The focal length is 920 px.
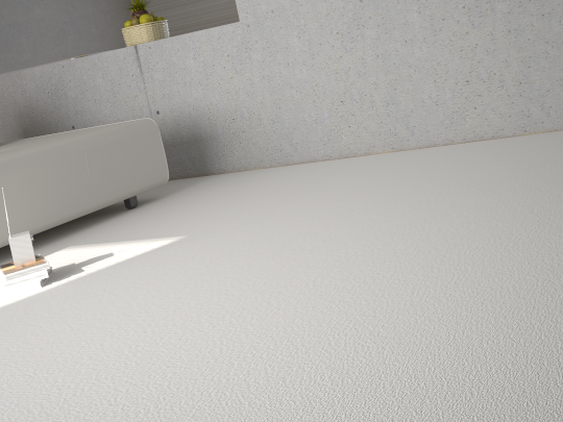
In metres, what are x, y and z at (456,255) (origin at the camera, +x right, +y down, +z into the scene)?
(0.59, 0.15, 3.13)

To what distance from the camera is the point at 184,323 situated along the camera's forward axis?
3101 millimetres

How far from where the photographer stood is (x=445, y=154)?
5.22m

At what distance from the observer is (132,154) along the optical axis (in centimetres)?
572

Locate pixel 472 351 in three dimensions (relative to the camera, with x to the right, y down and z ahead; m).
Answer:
(0.47, 0.34, 2.28)

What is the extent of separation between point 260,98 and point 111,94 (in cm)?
133

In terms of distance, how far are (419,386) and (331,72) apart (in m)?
3.93

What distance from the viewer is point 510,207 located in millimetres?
3621

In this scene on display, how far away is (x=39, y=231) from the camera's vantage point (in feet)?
16.9

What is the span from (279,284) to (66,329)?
76 centimetres

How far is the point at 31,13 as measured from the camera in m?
10.3

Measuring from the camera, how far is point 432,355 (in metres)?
2.32

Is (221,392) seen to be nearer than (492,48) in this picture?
Yes

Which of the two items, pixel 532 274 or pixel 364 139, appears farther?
pixel 364 139

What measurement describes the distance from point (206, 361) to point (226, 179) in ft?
11.7

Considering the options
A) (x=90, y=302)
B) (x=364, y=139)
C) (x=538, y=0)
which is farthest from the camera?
(x=364, y=139)

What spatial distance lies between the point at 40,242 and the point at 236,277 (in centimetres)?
218

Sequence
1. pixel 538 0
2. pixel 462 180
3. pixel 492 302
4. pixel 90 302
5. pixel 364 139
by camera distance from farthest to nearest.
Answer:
pixel 364 139
pixel 538 0
pixel 462 180
pixel 90 302
pixel 492 302

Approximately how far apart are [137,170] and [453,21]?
2.13 meters

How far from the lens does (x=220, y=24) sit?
36.7 ft

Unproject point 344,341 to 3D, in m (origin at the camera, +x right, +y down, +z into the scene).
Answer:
(0.17, 0.35, 2.57)

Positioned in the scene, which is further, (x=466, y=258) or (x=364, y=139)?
(x=364, y=139)

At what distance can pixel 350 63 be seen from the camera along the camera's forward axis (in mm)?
5776
